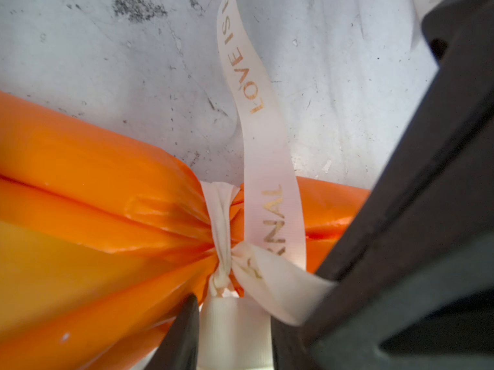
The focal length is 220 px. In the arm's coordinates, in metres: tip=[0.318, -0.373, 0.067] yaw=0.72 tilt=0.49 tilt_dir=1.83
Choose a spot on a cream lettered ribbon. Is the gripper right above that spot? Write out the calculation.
Cream lettered ribbon: pixel (224, 334)
Where the gripper would land: (235, 311)
Gap right in the image ≈ -0.005 m
Gap up in the image ≈ -0.006 m
Image right, in the arm's axes = (cos(yaw), sin(yaw)) = (cos(0.72), sin(0.72)) = (0.752, 0.659)
Image up, in the arm's axes = (-sin(yaw), cos(yaw)) = (-0.659, 0.752)
Move = gap right × image right + gap up × image up = -0.005 × (0.752, 0.659) + (-0.006) × (-0.659, 0.752) = (0.000, -0.008) m
Target = tip + move = (0.318, -0.373) + (0.000, -0.008) = (0.318, -0.381) m
Length of the move = √(0.000² + (-0.008)²) = 0.008 m
Lined up (within 0.02 m)? 0.008 < 0.02, so yes
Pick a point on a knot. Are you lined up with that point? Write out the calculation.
Knot: pixel (220, 277)
Where the gripper would land: (235, 311)
Gap right in the image ≈ -0.007 m
Gap up in the image ≈ 0.014 m
Image right, in the arm's axes = (cos(yaw), sin(yaw)) = (cos(0.72), sin(0.72)) = (0.752, 0.659)
Image up, in the arm's axes = (-sin(yaw), cos(yaw)) = (-0.659, 0.752)
Move = gap right × image right + gap up × image up = -0.007 × (0.752, 0.659) + 0.014 × (-0.659, 0.752) = (-0.014, 0.006) m
Target = tip + move = (0.318, -0.373) + (-0.014, 0.006) = (0.304, -0.367) m
Length of the move = √((-0.014)² + 0.006²) = 0.015 m
Lined up (within 0.02 m)? 0.015 < 0.02, so yes
